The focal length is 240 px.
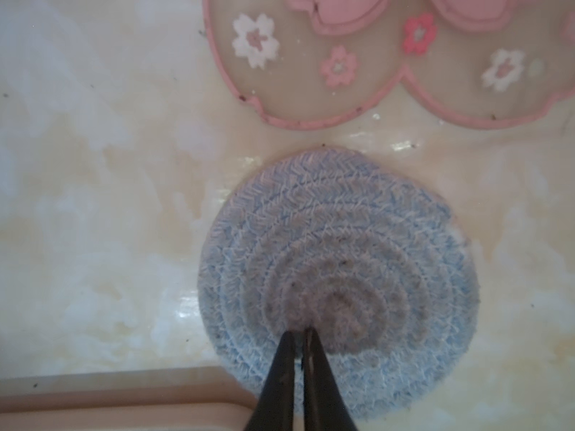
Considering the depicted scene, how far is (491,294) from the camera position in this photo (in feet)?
0.301

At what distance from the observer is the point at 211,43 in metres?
0.075

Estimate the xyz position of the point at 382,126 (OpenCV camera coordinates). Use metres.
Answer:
(0.032, -0.028, 0.078)

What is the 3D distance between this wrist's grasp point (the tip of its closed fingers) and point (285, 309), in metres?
0.013

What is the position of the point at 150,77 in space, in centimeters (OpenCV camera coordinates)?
(-4.5, -4.3, 8.0)

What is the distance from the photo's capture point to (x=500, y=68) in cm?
7.0

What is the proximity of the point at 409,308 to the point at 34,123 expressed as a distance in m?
0.146

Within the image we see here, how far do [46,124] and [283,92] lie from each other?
0.084 m

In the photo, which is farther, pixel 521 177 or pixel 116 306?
pixel 116 306

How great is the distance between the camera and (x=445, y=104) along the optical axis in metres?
0.074

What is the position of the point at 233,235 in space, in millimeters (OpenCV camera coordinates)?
(-20, 7, 92)

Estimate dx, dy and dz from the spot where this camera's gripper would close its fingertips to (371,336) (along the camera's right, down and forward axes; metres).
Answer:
(0.029, -0.004, -0.005)

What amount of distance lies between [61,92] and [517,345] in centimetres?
19.4

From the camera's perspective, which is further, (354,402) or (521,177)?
(354,402)

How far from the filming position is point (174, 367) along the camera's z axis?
0.115 meters

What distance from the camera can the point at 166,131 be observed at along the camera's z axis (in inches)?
3.33

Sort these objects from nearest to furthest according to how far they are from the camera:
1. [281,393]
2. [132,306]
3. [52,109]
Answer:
[281,393] → [52,109] → [132,306]

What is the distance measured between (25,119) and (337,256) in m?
0.118

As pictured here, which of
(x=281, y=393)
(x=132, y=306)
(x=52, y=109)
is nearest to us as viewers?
(x=281, y=393)

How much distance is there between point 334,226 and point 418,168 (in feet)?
0.113

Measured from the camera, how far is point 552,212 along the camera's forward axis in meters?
0.081

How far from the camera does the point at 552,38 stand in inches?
2.61

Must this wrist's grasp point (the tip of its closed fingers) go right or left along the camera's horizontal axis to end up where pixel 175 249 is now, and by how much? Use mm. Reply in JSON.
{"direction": "left", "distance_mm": 47}

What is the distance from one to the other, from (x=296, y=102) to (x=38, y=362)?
16.0 centimetres

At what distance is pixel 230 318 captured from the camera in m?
0.101

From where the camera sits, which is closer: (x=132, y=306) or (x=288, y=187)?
(x=288, y=187)

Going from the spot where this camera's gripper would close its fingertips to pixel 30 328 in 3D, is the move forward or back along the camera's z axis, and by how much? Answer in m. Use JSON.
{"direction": "forward", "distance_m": 0.019}
